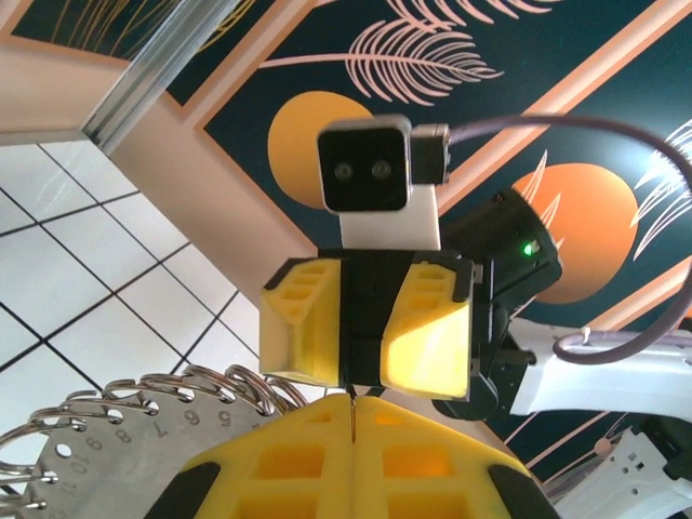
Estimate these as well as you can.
what's the real distance pixel (80,167) to pixel (422,295)
A) 31 inches B) 10 inches C) 15 inches D) 22 inches
Answer: D
what's the real distance pixel (243,96) to pixel (615,258)
A) 39 inches B) 25 inches
Answer: B
what's the real distance pixel (576,132) to pixel (258,28)
A) 11 inches B) 19 inches
Answer: B
In this image, which is closer: pixel (258,28) or pixel (422,295)?
A) pixel (422,295) B) pixel (258,28)
Answer: A
I'm trying to tell which is farther from the camera, pixel (243,96) or pixel (80,167).
A) pixel (80,167) B) pixel (243,96)
Answer: B
